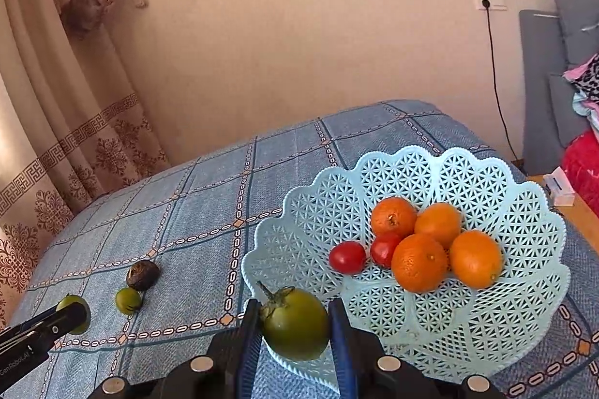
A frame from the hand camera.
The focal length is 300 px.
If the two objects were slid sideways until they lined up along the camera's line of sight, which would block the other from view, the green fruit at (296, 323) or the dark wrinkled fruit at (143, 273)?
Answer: the green fruit
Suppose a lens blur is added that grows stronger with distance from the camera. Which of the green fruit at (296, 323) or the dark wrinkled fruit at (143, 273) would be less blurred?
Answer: the green fruit
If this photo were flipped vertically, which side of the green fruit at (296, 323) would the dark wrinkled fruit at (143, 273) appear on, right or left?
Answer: left
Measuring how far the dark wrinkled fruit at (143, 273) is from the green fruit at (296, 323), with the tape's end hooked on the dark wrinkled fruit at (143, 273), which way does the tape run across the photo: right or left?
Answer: right
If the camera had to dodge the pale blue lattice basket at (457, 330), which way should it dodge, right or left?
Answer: left
